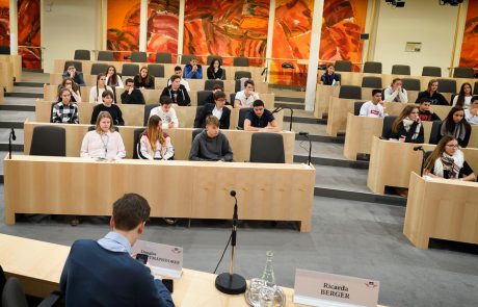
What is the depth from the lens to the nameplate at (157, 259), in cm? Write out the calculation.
Edges: (132, 254), (182, 263)
True size across the view ≈ 28.0 cm
Apparent size = √((182 − 132)² + (263 − 254)²) = 51 px
Focal length ≈ 490 px
Depth = focal length × true size / apparent size = 490 × 28.0 / 51 = 269.0 cm
